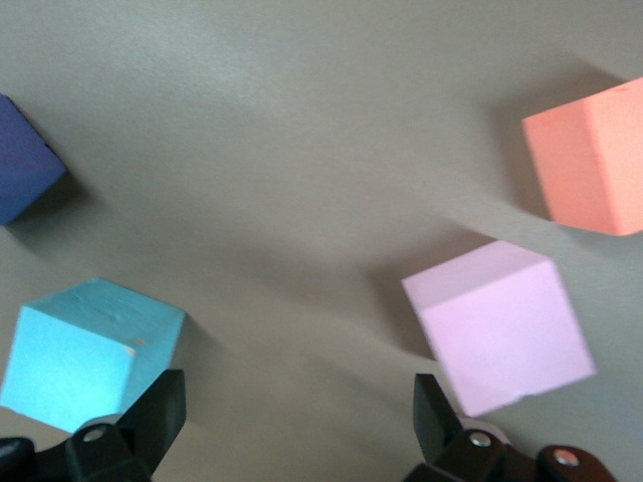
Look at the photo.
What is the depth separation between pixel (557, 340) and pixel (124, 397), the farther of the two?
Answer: By about 3 centimetres.
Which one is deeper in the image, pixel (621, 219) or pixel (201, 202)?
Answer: Pixel (201, 202), I'd say.
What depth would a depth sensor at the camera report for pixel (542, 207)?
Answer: Close to 23 centimetres.
